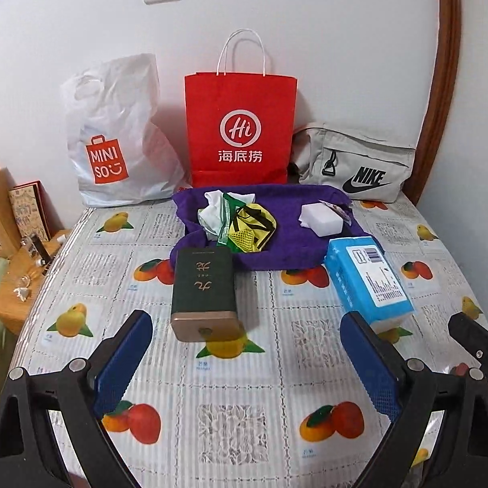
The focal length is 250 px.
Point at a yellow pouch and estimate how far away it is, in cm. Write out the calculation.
Pixel: (253, 226)
Edge pixels: (233, 215), (268, 240)
Span in pixels = √((268 - 233)² + (240 - 215)²) = 43 px
Real span ≈ 7.4 cm
Distance = focal length × real span / span in pixels = 250 × 7.4 / 43 = 43.0 cm
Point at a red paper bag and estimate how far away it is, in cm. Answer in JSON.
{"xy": [240, 117], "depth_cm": 45.6}
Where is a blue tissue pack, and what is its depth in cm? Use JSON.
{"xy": [367, 285], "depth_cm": 31.5}
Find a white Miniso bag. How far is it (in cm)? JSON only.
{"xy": [124, 161], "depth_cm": 41.4}
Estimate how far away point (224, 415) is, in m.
0.236
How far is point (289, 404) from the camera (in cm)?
24.8
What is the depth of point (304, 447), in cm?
20.6
